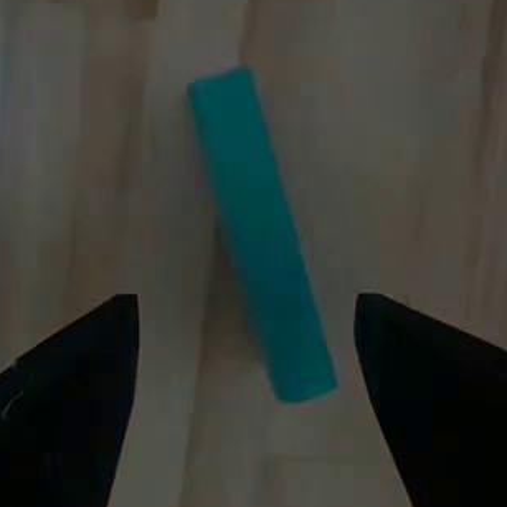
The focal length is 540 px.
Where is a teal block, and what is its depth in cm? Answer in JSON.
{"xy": [261, 233], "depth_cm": 11.8}
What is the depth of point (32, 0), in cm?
13.3
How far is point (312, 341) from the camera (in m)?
0.120
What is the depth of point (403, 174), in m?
0.144
